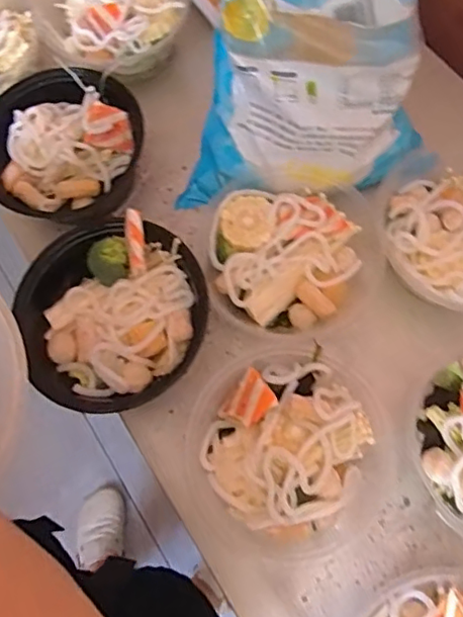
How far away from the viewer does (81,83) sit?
576mm

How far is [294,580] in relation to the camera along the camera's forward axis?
19.98 inches

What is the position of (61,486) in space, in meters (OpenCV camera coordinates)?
(-0.407, 0.418, 1.452)

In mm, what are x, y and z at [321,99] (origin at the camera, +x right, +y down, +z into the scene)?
(81, -187, 489)

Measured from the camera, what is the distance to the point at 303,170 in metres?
0.53

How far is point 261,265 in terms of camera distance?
50.9cm

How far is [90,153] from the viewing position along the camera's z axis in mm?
572

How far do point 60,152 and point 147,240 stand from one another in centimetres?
12.5

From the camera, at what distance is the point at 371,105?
0.50 m

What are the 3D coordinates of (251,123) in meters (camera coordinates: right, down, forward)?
(0.019, -0.176, 0.527)

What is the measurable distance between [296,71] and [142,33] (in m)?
0.21

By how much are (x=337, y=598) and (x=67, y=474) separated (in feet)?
3.57

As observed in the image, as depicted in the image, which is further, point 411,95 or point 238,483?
point 411,95

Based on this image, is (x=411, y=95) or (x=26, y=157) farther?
(x=411, y=95)

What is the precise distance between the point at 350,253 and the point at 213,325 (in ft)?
0.49

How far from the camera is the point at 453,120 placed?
0.75m

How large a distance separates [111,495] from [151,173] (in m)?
0.97

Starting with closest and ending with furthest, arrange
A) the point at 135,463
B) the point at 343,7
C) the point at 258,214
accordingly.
the point at 343,7, the point at 258,214, the point at 135,463

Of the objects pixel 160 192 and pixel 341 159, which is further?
pixel 160 192

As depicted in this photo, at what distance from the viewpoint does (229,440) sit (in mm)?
495

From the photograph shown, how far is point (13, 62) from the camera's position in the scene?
60.7 cm

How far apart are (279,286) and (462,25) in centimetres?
43.5

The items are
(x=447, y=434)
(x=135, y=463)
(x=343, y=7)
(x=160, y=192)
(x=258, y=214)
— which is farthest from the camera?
(x=135, y=463)
